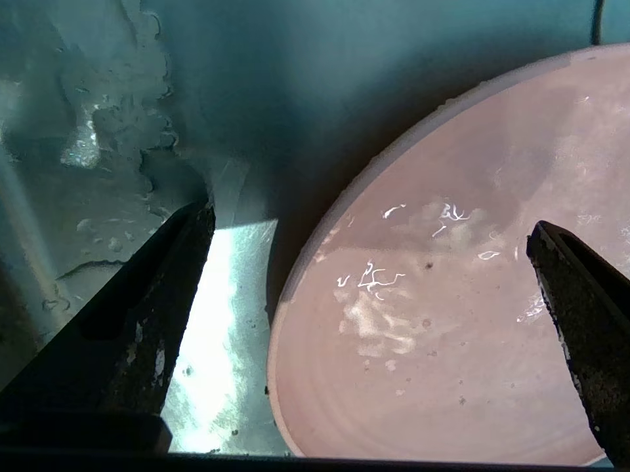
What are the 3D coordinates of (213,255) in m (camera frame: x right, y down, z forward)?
(-0.031, 0.006, 0.135)

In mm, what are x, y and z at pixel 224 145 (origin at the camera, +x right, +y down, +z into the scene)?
(-25, -25, 119)

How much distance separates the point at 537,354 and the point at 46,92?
184mm

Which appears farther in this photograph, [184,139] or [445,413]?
[445,413]

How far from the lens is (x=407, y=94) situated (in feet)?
0.409

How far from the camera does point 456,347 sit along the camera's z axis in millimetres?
157

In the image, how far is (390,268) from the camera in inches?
5.26

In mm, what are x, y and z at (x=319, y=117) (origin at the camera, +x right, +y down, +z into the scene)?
(2, -34, 122)

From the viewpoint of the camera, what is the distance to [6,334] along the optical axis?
0.122m

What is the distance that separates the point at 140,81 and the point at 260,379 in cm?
11.4

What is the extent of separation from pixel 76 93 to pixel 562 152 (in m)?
0.133

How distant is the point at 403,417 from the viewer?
16.7 cm

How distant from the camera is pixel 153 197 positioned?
122 mm

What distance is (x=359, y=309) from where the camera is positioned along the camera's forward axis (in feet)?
0.456

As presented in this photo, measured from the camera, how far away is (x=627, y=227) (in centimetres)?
14.1

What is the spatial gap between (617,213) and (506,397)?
0.086 meters

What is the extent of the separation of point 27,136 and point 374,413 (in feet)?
0.471

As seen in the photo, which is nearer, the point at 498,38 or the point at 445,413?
the point at 498,38

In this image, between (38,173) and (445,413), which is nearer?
(38,173)

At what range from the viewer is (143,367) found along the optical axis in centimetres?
8.1
